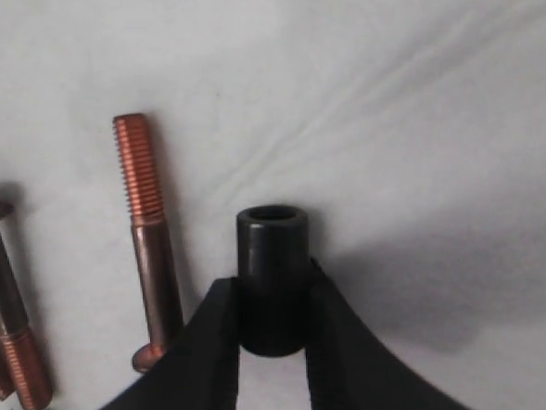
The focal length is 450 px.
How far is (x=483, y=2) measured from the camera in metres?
0.102

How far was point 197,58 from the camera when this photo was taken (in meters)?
0.122

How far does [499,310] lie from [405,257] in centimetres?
2.5

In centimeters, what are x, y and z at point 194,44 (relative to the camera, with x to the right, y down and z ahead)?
(-2.1, -4.3, 12.2)

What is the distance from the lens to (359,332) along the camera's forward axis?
9.7 centimetres

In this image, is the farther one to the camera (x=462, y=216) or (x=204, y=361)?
(x=462, y=216)

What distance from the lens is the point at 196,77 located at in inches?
4.84

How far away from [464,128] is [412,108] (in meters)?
0.013

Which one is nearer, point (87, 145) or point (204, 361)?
point (204, 361)

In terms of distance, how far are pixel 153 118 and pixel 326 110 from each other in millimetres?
49

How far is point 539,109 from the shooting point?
10.3 centimetres

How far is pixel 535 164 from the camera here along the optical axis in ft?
0.346

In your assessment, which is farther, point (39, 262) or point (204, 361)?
point (39, 262)

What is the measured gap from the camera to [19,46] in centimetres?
13.6

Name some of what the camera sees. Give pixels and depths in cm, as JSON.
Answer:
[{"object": "copper bolt", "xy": [150, 237], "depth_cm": 12.2}, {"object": "black sleeve", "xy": [273, 262], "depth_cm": 11.0}]

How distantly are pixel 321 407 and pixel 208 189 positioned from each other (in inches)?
2.49

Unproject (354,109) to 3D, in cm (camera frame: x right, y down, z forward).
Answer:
(2.0, -2.4, 11.4)

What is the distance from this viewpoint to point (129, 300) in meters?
0.141
